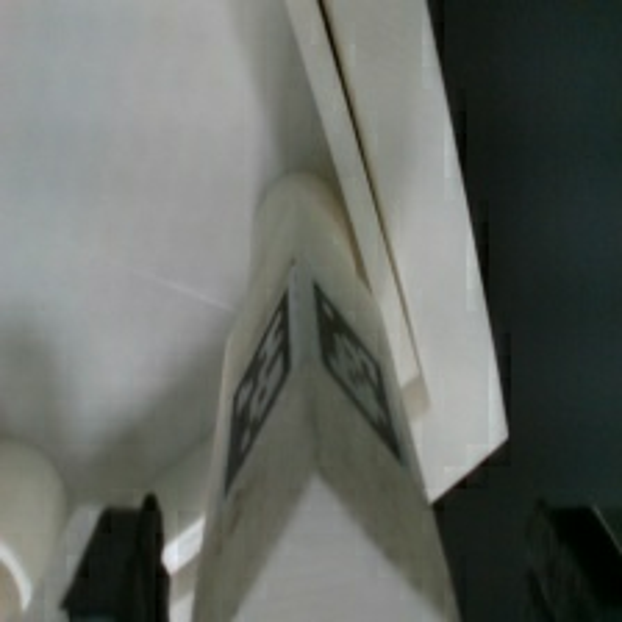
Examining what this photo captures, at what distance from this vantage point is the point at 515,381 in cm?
17.1

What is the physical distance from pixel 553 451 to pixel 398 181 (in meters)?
0.111

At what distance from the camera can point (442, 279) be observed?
0.417ft

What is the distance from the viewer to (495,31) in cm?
13.9

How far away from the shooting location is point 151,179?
139 mm

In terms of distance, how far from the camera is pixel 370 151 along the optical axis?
0.116 m

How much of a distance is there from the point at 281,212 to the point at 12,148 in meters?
0.082

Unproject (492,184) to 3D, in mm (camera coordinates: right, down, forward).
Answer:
(61, -23, 151)

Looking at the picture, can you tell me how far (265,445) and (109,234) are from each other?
9.3 cm

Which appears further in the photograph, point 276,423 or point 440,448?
point 440,448

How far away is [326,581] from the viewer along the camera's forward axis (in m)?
0.060

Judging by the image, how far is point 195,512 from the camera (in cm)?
15.6

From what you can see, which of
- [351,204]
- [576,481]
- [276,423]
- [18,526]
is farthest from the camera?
[576,481]

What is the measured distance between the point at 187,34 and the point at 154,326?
0.056m

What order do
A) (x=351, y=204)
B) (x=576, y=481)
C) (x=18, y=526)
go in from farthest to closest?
(x=576, y=481) > (x=18, y=526) > (x=351, y=204)

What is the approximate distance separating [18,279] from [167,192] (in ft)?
0.168

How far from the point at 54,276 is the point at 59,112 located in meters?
0.031

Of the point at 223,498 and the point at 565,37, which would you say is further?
the point at 565,37

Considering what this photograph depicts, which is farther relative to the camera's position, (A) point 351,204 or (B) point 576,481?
(B) point 576,481

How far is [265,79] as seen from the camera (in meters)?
0.134

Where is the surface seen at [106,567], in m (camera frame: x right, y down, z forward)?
(-0.034, 0.024, 0.073)

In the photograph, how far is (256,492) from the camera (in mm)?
69

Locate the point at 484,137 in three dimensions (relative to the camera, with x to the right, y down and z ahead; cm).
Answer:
(5.6, -3.2, 14.6)
